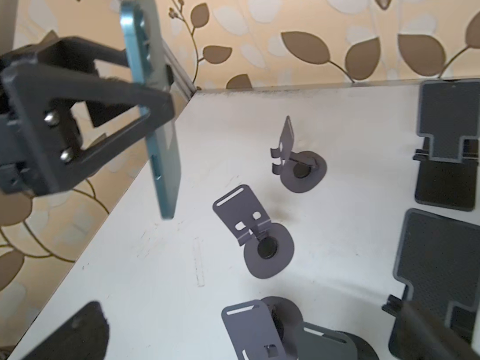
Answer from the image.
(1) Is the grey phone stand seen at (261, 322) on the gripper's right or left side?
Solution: right
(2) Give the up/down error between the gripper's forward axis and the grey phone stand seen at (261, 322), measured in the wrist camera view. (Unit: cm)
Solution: You need 22.8 cm down.
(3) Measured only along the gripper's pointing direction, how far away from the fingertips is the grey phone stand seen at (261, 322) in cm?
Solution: 15.4 cm or so.
